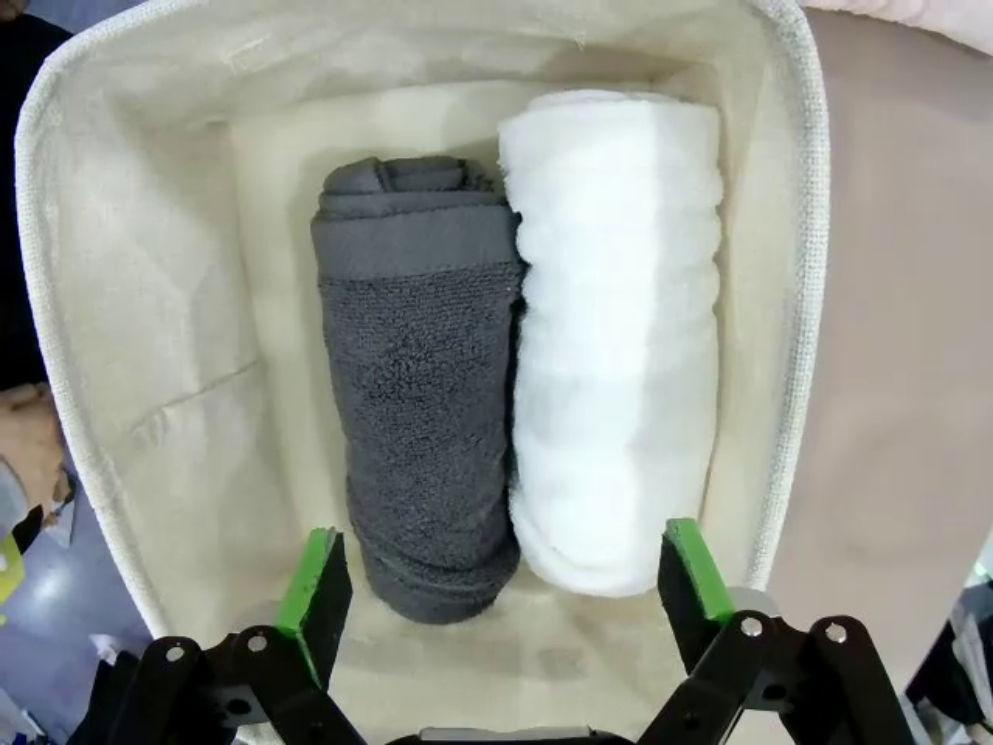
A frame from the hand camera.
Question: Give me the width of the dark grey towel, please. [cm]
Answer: 7.0 cm

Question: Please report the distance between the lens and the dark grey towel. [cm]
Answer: 20.3 cm

